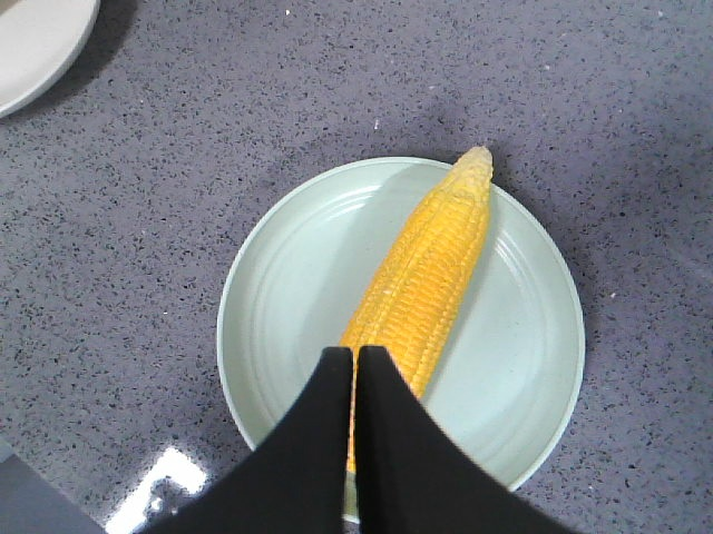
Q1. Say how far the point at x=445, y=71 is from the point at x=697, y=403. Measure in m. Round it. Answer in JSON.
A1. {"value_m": 0.24}

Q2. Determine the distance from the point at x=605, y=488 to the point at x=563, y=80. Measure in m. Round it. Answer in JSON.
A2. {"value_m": 0.24}

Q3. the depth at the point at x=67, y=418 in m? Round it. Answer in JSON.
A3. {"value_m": 0.32}

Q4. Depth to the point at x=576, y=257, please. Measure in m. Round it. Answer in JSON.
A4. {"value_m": 0.33}

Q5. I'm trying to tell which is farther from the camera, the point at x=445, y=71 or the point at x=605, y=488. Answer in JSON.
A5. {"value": "point at x=445, y=71"}

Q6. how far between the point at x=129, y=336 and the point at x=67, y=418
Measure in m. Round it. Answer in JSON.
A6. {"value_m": 0.06}

